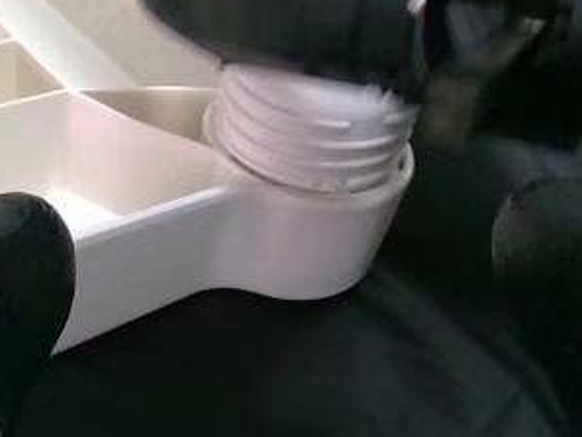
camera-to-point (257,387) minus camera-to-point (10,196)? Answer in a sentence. The depth gap between point (10,196) and the farther point (257,387) is 9.0 cm.
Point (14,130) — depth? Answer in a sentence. From the viewpoint of this photo, point (14,130) is 17.5 cm away.
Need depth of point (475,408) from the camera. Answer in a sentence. The camera is separated from point (475,408) by 18.6 cm.
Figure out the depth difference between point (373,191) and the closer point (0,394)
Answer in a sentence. From the camera, point (373,191) is more distant than point (0,394) by 10.1 cm.
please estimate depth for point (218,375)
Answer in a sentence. In camera coordinates, point (218,375) has a depth of 18.0 cm.
